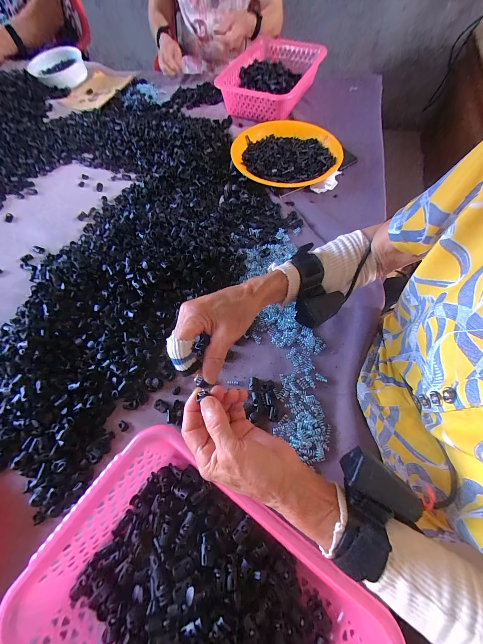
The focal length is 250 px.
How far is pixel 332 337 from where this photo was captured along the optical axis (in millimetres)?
398

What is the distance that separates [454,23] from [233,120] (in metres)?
1.321

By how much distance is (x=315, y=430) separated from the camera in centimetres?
33.4

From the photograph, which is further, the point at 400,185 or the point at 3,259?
the point at 400,185

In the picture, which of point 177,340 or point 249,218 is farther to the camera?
point 249,218

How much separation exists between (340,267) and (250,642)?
40.7 centimetres

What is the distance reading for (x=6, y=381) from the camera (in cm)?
36.3

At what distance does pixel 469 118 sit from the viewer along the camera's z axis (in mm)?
1294

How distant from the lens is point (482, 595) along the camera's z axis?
0.182m

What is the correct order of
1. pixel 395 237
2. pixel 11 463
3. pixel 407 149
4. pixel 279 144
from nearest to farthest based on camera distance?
pixel 395 237 < pixel 11 463 < pixel 279 144 < pixel 407 149

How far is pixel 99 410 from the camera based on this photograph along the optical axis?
0.355 meters

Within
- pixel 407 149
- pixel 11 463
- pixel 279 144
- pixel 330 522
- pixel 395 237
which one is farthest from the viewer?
pixel 407 149

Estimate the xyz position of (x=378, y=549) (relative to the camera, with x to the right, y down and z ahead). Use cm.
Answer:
(10.8, 17.9, 18.9)

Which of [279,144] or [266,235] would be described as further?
[279,144]

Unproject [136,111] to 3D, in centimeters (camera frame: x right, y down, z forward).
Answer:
(-28.9, -58.1, 71.8)

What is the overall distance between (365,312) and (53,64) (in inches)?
48.06

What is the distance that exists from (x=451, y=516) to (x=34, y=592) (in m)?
0.410

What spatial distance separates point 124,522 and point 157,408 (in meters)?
0.133

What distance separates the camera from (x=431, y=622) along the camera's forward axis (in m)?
0.179

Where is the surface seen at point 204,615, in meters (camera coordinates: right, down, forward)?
(-0.034, 0.276, 0.231)

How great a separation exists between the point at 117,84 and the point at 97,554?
3.684ft

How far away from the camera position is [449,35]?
1.143 m

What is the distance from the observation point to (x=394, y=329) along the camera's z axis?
0.372 metres
